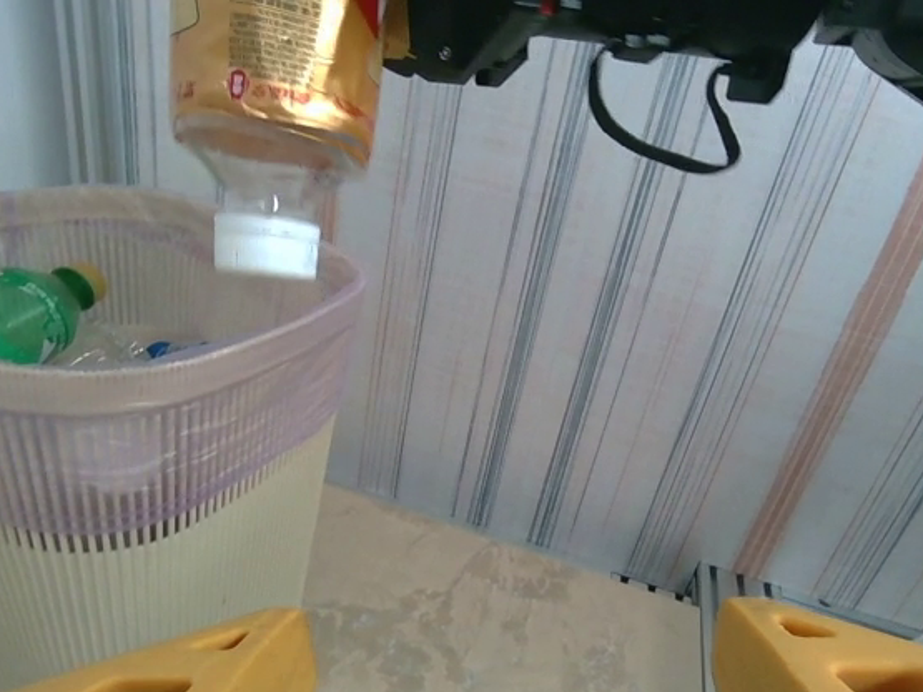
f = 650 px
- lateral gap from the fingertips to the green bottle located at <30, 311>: 28.2cm to the left
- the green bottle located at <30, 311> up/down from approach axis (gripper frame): 5.0cm down
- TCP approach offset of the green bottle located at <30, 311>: 29.1cm
